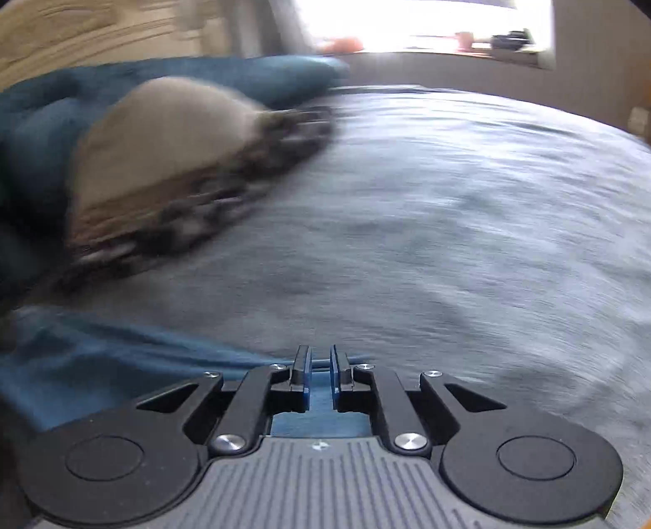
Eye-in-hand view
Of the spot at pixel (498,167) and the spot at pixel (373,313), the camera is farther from the spot at pixel (498,167).
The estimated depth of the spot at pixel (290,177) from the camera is 0.454 meters.
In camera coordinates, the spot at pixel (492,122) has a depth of 0.580 meters.
